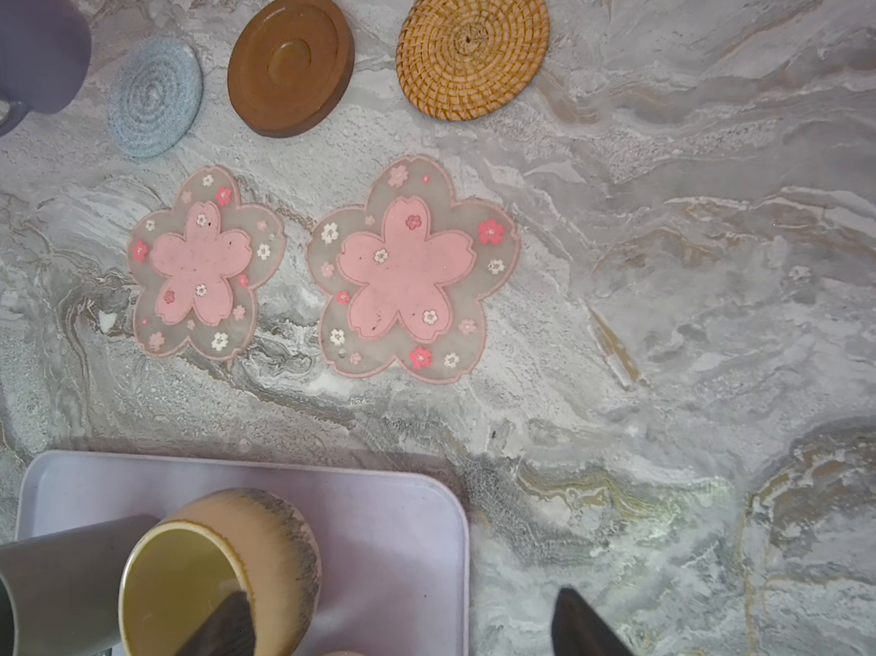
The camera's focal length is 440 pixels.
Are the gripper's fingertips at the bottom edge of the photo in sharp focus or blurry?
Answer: The gripper's fingertips look blurry.
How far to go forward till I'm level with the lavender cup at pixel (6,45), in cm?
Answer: 25.9
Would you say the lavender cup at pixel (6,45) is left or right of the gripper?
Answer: left
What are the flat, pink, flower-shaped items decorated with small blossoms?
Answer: They look like flower-shaped coasters.
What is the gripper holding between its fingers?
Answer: Nothing
